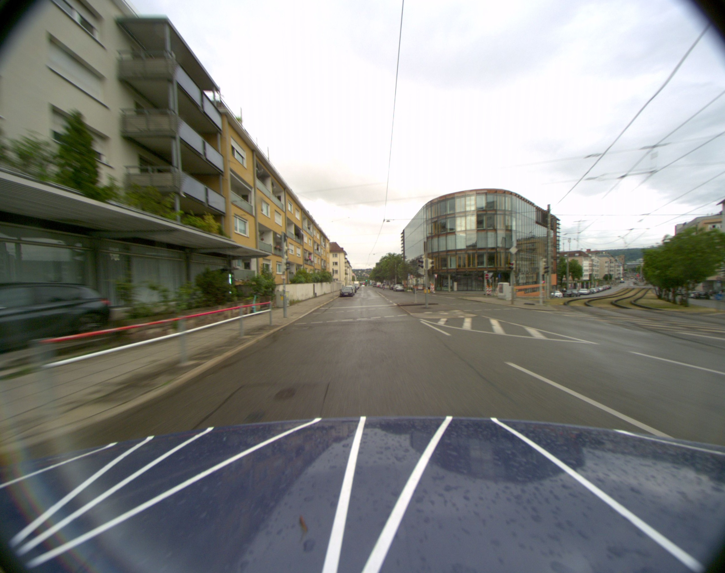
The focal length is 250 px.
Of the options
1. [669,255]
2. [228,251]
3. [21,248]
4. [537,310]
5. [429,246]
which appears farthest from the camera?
[429,246]

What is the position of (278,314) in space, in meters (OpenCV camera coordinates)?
(-4.96, 1.45, 14.78)

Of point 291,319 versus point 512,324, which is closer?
point 512,324

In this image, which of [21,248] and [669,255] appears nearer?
[21,248]

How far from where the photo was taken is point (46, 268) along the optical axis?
7.49 metres

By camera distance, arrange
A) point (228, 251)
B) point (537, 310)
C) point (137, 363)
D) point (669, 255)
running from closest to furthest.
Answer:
point (137, 363) < point (228, 251) < point (537, 310) < point (669, 255)

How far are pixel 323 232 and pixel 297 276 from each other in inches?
1329

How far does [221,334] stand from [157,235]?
12.6 feet

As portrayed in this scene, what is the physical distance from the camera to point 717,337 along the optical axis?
7.54m

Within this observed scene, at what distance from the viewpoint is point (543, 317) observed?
11951mm

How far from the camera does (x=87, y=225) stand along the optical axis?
7.20 metres

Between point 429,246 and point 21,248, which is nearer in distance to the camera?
point 21,248

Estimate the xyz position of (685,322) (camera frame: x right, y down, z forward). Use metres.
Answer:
(13.54, 1.39, 10.72)

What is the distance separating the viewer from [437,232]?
46.4m

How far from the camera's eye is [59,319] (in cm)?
565

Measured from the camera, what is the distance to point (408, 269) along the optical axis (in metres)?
51.2

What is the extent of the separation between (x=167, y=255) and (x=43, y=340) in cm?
775

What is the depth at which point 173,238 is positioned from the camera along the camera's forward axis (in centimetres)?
957

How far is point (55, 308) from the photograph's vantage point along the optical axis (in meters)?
6.06

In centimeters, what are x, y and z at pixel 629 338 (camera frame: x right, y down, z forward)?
(758, 140, 727)

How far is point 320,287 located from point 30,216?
3030 centimetres

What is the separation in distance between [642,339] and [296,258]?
33.9 metres

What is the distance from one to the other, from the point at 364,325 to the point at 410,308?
20.6ft
